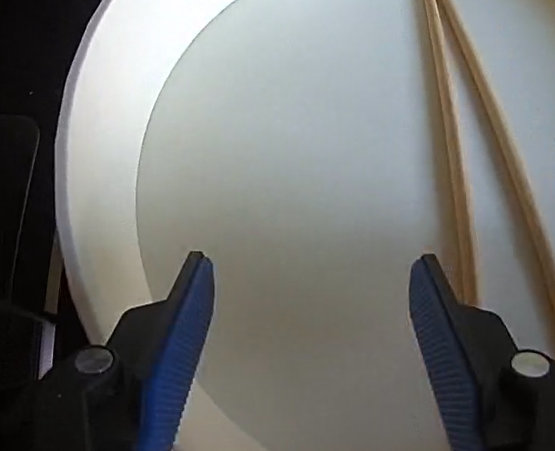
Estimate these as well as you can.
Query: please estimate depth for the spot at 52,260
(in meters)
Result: 0.206 m or so.
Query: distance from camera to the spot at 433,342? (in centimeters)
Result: The depth is 10.1 cm.
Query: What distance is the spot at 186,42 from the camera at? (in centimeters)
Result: About 21.5 cm.
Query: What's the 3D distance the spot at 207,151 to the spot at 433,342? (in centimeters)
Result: approx 13.0 cm
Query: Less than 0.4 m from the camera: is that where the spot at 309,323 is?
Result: Yes.
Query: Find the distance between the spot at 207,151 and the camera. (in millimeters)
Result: The spot at 207,151 sits about 202 mm away.
